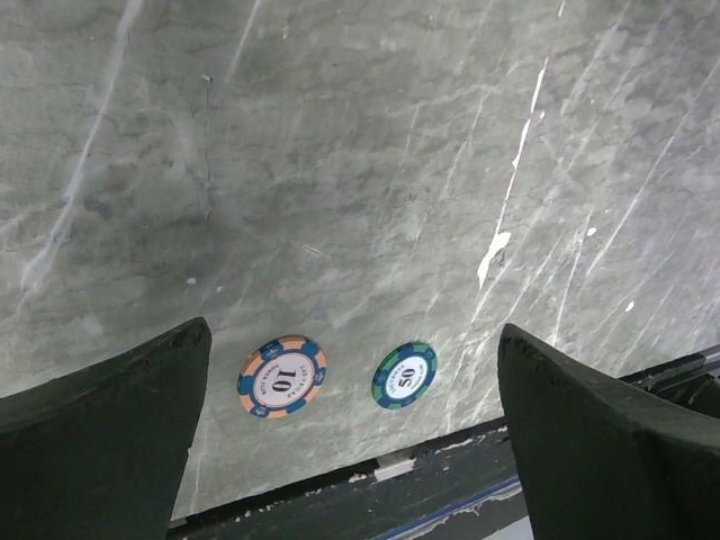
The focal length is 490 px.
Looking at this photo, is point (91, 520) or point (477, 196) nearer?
point (91, 520)

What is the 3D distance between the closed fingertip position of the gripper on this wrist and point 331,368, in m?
0.083

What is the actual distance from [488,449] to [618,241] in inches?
6.52

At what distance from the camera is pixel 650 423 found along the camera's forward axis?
0.074m

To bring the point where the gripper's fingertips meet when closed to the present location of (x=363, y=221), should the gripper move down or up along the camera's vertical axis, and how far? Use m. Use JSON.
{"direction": "up", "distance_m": 0.038}

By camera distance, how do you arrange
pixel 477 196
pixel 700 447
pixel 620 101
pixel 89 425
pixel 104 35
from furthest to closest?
pixel 620 101 > pixel 477 196 > pixel 104 35 > pixel 89 425 > pixel 700 447

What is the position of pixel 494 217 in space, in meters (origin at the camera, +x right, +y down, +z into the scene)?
(0.067, -0.026, 0.241)

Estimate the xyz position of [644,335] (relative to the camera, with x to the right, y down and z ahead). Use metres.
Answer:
(0.236, 0.055, 0.395)

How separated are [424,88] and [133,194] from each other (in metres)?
0.113

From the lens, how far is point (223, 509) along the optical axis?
23.0 cm

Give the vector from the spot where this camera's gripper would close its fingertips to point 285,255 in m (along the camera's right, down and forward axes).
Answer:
(-0.027, -0.024, 0.040)

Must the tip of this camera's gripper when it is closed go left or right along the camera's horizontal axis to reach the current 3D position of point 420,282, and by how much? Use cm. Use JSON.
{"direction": "right", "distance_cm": 3.1}

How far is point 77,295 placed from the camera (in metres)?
0.156

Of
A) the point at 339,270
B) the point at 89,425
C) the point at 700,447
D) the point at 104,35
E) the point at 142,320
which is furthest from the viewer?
the point at 339,270

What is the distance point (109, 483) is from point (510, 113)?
20.3 cm

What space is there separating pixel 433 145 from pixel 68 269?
141mm

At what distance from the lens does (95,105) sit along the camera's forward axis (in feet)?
0.449

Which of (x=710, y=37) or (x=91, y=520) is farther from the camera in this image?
(x=710, y=37)

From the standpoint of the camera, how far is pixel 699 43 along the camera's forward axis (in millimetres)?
270

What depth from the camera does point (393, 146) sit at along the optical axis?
7.59 inches

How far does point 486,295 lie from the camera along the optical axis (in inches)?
10.35

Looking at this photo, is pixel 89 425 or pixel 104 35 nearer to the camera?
pixel 89 425

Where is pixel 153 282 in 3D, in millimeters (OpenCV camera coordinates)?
(-70, 4, 167)

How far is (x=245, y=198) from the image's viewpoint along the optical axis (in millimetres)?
171

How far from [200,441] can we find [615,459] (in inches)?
6.85

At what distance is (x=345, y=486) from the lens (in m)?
0.268

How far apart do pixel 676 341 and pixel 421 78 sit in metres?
0.396
